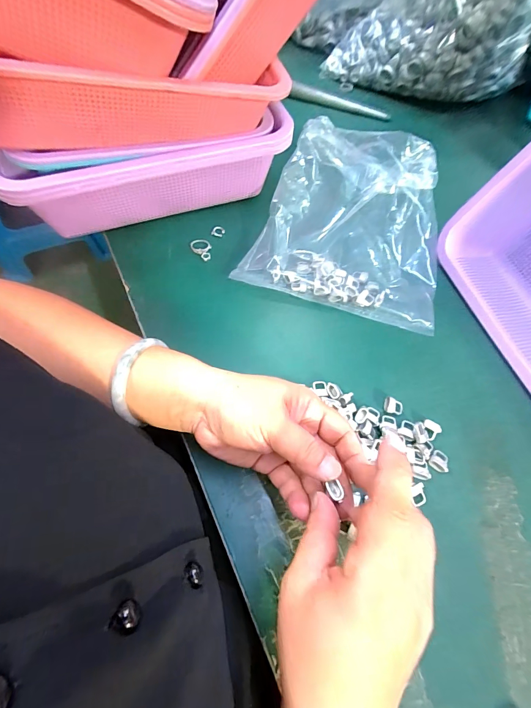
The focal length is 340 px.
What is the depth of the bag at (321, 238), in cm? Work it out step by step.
Edges: (231, 271), (434, 330)
Actual size ~ 23.5 cm
Apparent size = sqrt((434 - 231)**2 + (330 - 271)**2) = 211 px
Depth = focal length * actual size / apparent size = 340 * 23.5 / 211 = 37.9 cm
